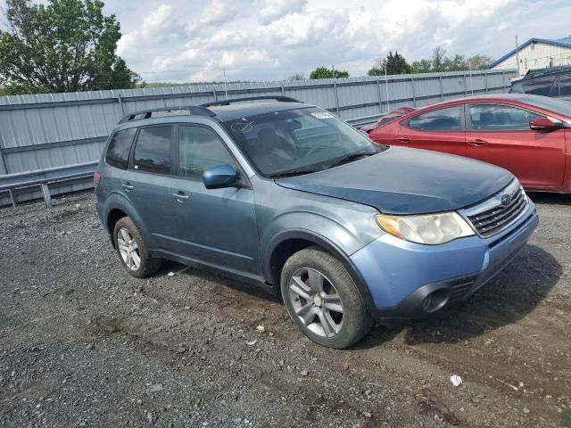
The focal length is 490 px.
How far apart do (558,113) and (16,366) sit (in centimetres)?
664

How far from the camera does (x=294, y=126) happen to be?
452 centimetres

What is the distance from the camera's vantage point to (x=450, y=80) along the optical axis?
2756cm

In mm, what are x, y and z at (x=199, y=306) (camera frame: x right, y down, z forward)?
(-838, 899, 4742)

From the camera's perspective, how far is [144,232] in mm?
5176

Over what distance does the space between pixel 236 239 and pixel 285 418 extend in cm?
158

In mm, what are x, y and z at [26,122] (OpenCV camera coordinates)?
(-6602, -2330, 12406)

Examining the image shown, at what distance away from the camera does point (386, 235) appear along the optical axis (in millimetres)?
3107

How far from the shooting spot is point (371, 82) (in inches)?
891

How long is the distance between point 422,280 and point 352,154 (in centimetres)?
161

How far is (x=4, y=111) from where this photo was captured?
39.4 ft

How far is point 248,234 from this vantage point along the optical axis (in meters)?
3.94

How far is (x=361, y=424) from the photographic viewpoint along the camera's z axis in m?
2.79

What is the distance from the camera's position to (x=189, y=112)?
4758 millimetres

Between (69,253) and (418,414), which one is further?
(69,253)

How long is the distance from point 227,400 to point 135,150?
3.13 meters

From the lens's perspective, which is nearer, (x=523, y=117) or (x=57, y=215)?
(x=523, y=117)

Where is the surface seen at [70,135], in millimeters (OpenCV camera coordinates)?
(-5865, -2158, 13312)

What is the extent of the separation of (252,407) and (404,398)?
0.94 m

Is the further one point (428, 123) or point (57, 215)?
point (57, 215)

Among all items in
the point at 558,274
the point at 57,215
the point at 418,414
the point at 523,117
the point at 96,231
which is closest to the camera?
the point at 418,414

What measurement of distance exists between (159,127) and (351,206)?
2556 mm

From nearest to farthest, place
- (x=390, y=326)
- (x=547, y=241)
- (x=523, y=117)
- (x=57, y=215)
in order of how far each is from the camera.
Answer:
1. (x=390, y=326)
2. (x=547, y=241)
3. (x=523, y=117)
4. (x=57, y=215)
